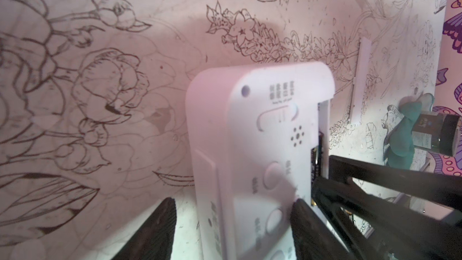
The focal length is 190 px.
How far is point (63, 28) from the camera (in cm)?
7.4
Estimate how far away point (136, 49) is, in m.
0.089
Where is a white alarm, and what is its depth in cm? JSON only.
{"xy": [265, 127], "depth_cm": 7.8}
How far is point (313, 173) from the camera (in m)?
0.109
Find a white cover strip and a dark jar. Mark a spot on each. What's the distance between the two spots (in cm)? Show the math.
White cover strip: at (360, 70), depth ≈ 21.9 cm
Dark jar: at (434, 133), depth ≈ 31.8 cm
Gap across the image ≈ 21.3 cm
Depth gap = 31.8 − 21.9 = 9.9 cm
Straight-line distance = √(gap across the image² + depth gap²) = √(21.3² + 9.9²) = 23.5 cm
